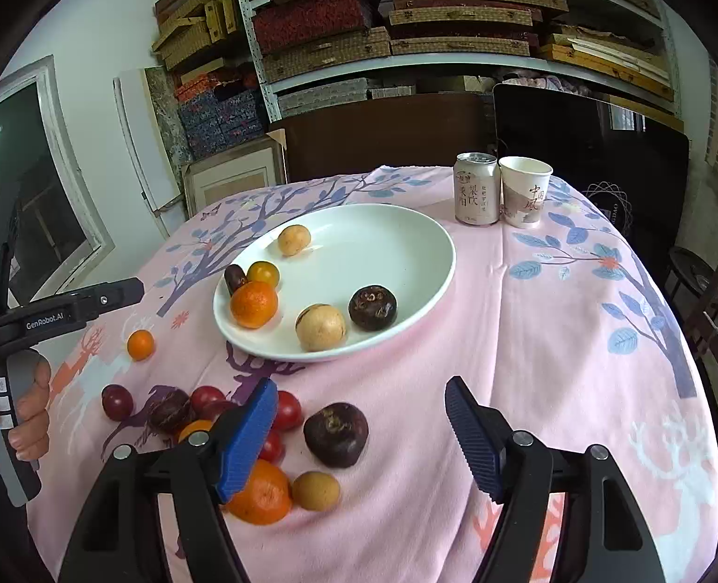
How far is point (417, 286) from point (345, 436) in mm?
160

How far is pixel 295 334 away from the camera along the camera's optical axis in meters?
0.252

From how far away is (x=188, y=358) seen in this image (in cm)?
26.8

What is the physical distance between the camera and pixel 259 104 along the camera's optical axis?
3.621 ft

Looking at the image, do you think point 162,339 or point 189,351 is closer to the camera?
point 189,351

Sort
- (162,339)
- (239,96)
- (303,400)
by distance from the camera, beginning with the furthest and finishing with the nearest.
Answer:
(239,96), (162,339), (303,400)

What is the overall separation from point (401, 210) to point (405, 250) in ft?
0.211

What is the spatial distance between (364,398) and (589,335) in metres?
0.197

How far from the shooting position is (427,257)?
0.295 metres

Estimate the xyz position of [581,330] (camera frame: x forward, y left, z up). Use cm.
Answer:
(19.0, -19.0, -3.1)

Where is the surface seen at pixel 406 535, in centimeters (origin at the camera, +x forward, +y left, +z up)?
(12.0, -2.7, -14.0)

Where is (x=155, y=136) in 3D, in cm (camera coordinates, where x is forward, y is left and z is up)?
(107.3, 107.2, 83.5)

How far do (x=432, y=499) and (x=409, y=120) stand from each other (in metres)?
1.139

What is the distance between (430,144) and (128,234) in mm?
1434

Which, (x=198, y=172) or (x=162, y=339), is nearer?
(x=162, y=339)

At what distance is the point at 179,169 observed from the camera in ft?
4.207

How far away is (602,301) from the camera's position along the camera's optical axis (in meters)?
0.201

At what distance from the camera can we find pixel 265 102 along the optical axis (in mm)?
1039

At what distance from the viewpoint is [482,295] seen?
0.259m

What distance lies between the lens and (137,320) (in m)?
0.342

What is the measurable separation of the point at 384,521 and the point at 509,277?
0.815 ft

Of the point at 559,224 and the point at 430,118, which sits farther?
the point at 430,118

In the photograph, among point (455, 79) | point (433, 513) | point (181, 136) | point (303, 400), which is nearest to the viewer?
point (433, 513)
